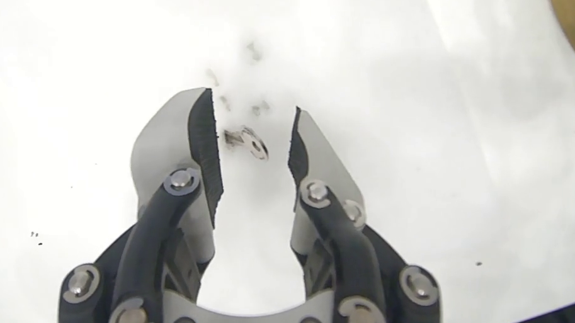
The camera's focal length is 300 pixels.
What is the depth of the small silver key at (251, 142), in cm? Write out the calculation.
Real size ≈ 2.7 cm
Edge pixels: (223, 131), (267, 149)
Size in pixels = √((267 − 223)² + (149 − 131)²) = 48 px
Depth = focal length × real size / size in pixels = 300 × 2.7 / 48 = 16.9 cm
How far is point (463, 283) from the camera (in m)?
0.184
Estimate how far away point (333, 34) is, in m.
0.147
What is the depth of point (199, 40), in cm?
15.6
